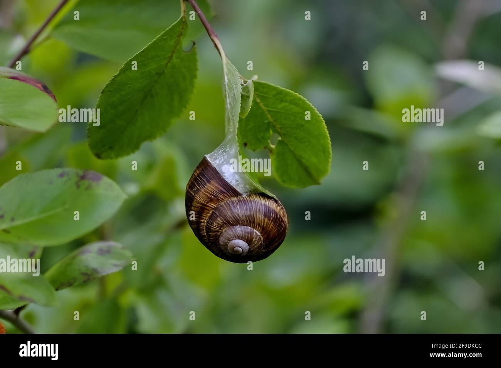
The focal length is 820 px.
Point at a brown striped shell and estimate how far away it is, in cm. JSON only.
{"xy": [233, 218], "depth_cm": 25.3}
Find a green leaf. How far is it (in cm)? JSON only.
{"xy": [145, 95], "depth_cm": 26.9}
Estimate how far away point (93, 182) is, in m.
0.272
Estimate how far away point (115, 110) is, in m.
0.266
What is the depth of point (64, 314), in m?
0.363
